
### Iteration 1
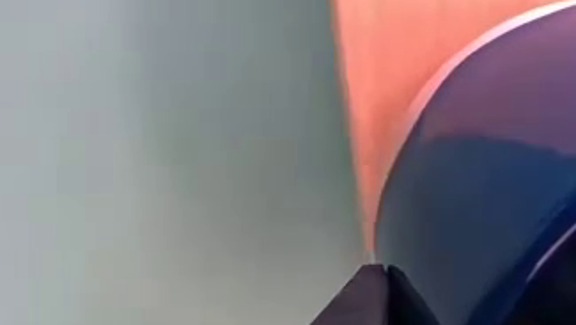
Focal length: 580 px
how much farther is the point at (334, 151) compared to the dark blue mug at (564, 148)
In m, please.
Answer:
0.121 m

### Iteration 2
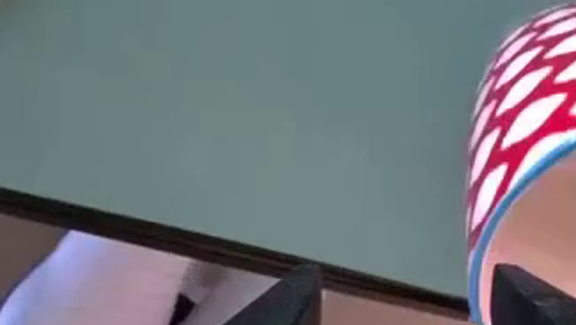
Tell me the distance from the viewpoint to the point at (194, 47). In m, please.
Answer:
0.224 m
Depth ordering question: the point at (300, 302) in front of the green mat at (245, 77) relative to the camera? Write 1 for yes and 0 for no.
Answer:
1
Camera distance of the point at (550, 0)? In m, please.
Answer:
0.186 m
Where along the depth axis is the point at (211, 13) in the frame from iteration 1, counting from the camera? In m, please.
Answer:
0.183 m

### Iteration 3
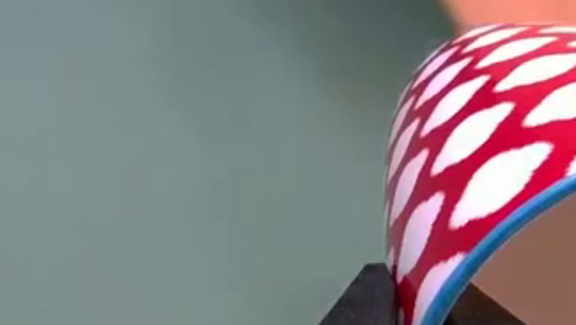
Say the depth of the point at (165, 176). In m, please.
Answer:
0.268 m
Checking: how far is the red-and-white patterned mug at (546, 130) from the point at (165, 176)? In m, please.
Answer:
0.208 m

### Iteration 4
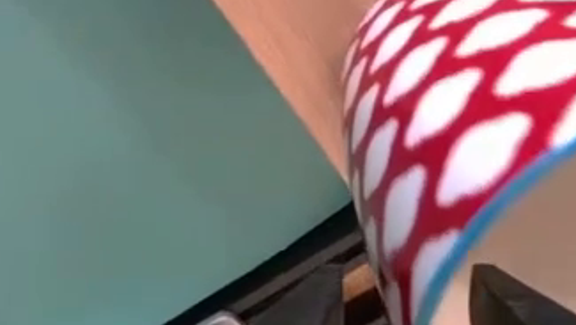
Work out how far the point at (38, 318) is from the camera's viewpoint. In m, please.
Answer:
0.272 m
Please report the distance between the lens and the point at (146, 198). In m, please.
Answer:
0.251 m
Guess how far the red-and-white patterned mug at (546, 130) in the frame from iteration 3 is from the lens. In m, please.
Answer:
0.082 m
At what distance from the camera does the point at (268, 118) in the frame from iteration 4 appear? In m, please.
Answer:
0.239 m
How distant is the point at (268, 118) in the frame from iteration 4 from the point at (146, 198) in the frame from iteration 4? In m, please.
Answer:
0.062 m
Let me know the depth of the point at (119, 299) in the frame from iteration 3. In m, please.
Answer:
0.284 m
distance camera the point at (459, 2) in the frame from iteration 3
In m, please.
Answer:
0.216 m
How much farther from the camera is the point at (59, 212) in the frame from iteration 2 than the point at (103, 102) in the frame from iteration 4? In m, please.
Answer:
0.052 m
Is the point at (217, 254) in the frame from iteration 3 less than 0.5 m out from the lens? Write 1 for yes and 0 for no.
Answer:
1
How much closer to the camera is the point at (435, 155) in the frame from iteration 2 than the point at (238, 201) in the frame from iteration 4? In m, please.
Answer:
0.035 m
